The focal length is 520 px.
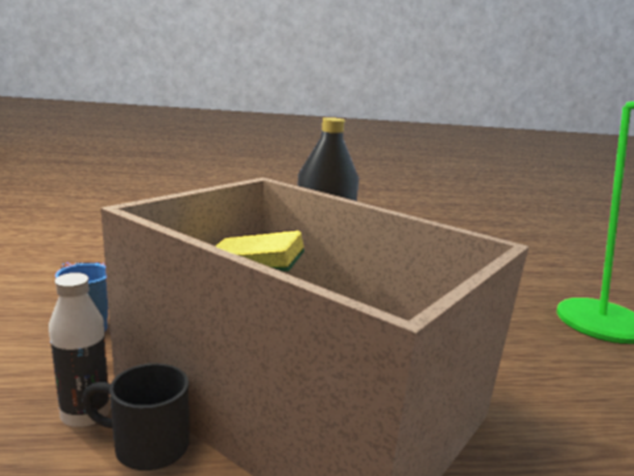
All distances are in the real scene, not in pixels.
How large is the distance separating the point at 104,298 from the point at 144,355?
178 mm

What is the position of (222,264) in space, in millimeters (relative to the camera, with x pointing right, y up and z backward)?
(-84, -23, -457)

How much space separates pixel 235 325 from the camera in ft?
1.52

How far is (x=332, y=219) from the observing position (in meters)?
0.69

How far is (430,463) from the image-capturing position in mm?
472

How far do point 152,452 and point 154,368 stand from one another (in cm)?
8.7

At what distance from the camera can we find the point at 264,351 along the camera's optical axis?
1.471ft

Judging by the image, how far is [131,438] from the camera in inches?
18.97

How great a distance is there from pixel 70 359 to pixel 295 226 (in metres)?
0.34

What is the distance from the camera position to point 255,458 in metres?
0.49

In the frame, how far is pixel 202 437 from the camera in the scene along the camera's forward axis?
53.9 cm

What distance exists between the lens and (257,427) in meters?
0.48

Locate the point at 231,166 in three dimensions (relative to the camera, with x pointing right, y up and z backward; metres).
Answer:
(-0.310, 0.256, -1.876)

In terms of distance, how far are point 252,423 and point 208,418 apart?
6.7 cm

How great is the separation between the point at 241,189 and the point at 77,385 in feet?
1.06

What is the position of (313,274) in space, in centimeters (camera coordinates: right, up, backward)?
(-0.6, -5.2, -72.6)

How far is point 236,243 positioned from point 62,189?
0.98 meters

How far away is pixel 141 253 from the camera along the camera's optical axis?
531 mm
